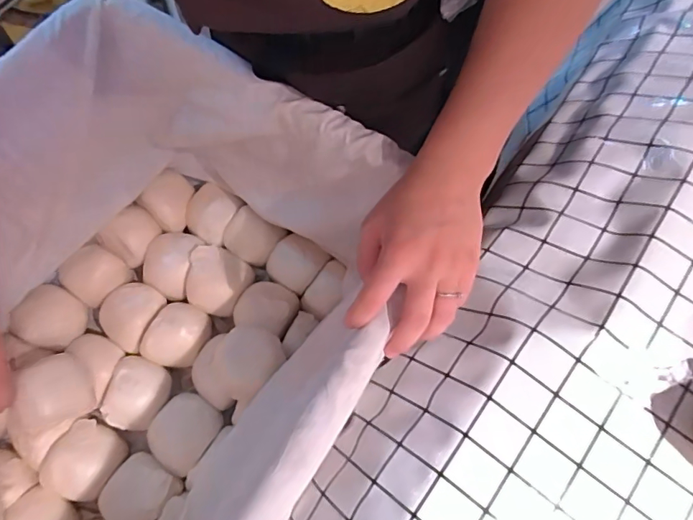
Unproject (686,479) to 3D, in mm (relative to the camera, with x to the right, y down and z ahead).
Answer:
(263, 171, 393)

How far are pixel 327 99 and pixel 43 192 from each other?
341 millimetres

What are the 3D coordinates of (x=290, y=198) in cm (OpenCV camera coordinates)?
(-6.6, -7.1, 54.0)

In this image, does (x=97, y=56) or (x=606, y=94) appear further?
(x=606, y=94)

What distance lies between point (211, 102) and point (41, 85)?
6.34 inches

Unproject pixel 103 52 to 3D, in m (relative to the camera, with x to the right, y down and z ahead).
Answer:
(-0.244, -0.208, 0.452)

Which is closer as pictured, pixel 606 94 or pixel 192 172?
pixel 606 94

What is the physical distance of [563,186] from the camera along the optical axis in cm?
53.8

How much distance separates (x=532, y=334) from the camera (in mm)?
425

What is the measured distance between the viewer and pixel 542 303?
45.2 centimetres

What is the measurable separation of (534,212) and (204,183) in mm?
433

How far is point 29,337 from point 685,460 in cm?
66.9

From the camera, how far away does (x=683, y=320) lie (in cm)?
44.6

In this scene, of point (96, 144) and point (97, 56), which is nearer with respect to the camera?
point (97, 56)

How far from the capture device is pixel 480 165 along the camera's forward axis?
36.5 centimetres

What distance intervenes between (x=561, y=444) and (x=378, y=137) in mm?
296

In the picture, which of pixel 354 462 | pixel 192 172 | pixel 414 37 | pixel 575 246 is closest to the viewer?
pixel 414 37

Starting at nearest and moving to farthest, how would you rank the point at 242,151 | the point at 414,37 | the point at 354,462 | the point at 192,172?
the point at 414,37 < the point at 354,462 < the point at 242,151 < the point at 192,172

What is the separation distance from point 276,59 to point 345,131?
0.279ft

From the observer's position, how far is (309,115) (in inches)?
16.81

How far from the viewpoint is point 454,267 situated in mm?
367

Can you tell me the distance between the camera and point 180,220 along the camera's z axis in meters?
0.647

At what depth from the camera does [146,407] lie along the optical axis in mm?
552
